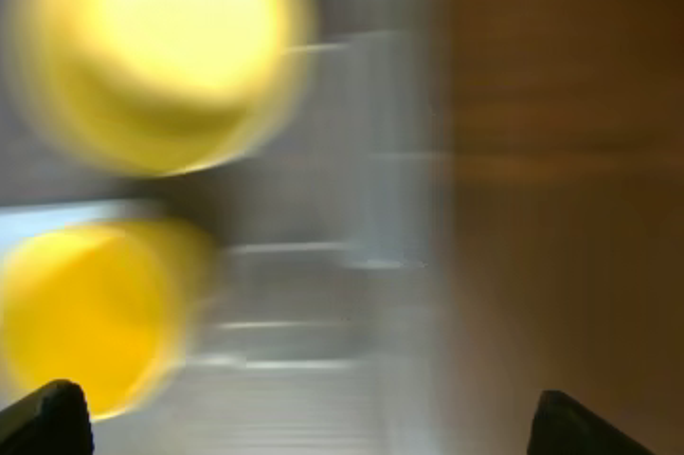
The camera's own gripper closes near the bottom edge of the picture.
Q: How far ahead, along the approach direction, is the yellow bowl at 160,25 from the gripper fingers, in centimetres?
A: Around 24.2 cm forward.
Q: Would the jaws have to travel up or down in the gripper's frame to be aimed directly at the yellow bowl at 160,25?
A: It's up in the gripper's frame.
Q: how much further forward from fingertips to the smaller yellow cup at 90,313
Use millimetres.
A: Approx. 143 mm.
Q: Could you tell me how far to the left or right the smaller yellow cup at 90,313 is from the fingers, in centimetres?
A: About 8.9 cm to the left.
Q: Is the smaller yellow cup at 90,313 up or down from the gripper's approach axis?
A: Move the gripper down.
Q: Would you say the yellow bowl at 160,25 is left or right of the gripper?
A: Left!
